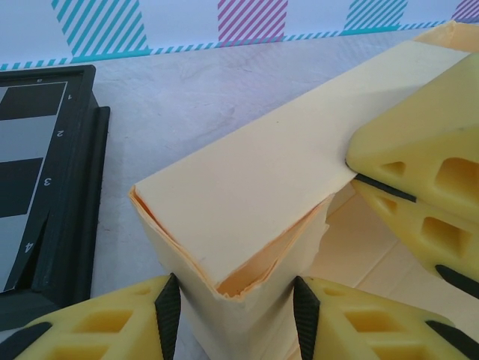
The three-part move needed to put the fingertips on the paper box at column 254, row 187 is 0.5 centimetres right, 3.5 centimetres up and 0.4 centimetres forward.
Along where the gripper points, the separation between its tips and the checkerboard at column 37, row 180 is 7.4 centimetres.
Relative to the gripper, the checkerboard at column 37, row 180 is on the left.
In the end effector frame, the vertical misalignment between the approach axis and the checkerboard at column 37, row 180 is 0.4 centimetres up.
